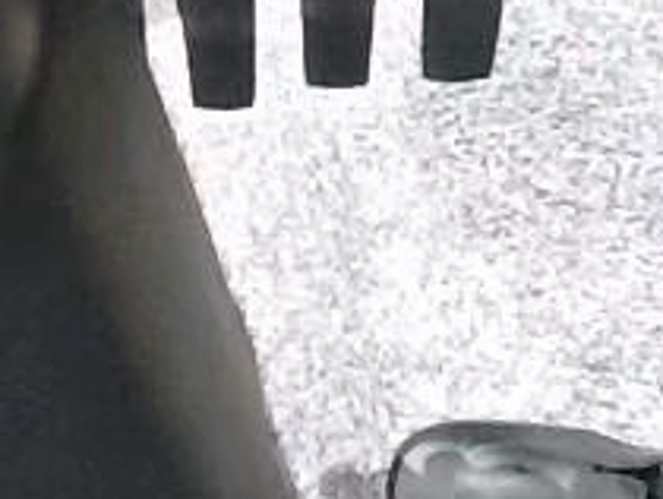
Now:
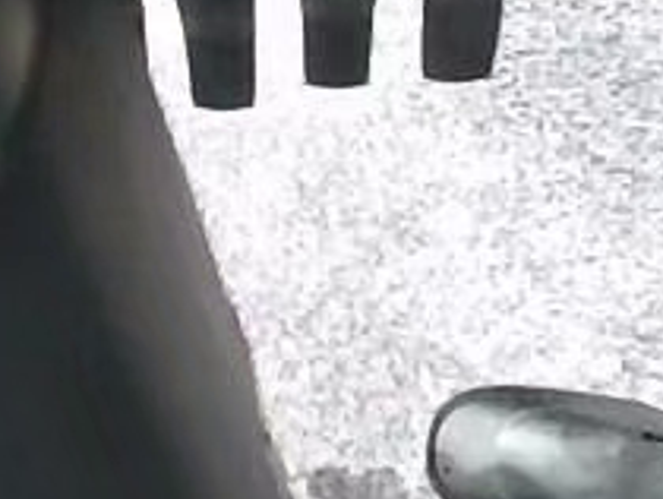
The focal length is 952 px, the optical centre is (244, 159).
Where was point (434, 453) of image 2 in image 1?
[393, 493]
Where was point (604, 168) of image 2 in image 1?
[548, 201]
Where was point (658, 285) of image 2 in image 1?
[604, 314]
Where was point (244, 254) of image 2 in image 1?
hidden
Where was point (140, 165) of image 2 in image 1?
on the gripper
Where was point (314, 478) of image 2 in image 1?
out of view
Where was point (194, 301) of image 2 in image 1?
on the gripper
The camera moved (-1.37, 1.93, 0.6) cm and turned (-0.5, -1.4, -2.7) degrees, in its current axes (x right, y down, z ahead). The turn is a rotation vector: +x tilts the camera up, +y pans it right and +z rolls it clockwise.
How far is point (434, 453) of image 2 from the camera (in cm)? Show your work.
Same point in image 1: (393, 493)
Lens distortion: small
Corrected for the turn = (393, 493) rotated by (0.5, 1.4, 2.7) degrees = (401, 492)
Shift in y = 492 - 453 = 39 px
Pixels from centre = 492 - 159 = 333 px
Depth = (focal length * move down - pixels from centre * move ahead) / shift = (952 * 1.93 - 333 * 0.6) / 39 = (1837.36 - 199.8) / 39 = 1637.56 / 39 = 42.0 cm
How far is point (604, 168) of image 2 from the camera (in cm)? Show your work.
Same point in image 1: (548, 201)
Lens distortion: small
Corrected for the turn = (548, 201) rotated by (0.5, 1.4, 2.7) degrees = (572, 208)
Shift in y = 208 - 168 = 40 px
Pixels from centre = 208 - 159 = 49 px
Depth = (focal length * move down - pixels from centre * move ahead) / shift = (952 * 1.93 - 49 * 0.6) / 40 = (1837.36 - 29.4) / 40 = 1807.96 / 40 = 45.2 cm
